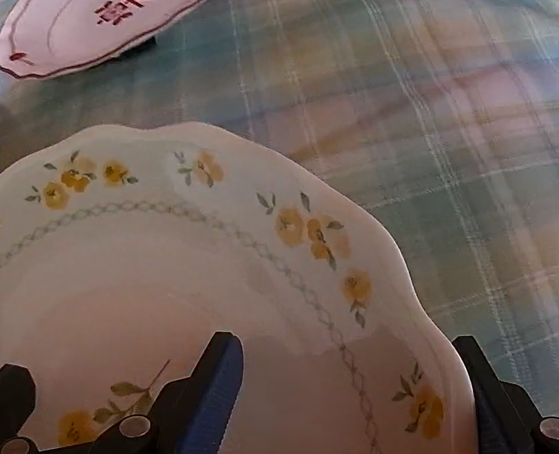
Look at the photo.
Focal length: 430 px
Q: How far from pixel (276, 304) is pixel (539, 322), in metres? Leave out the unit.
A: 0.101
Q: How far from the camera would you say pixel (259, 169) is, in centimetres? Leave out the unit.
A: 12.1
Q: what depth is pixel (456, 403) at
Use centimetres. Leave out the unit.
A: 8.0
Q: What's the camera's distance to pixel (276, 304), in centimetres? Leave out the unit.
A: 12.1
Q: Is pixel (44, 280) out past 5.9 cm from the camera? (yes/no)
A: Yes.
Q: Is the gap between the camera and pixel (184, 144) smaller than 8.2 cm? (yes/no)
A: No.
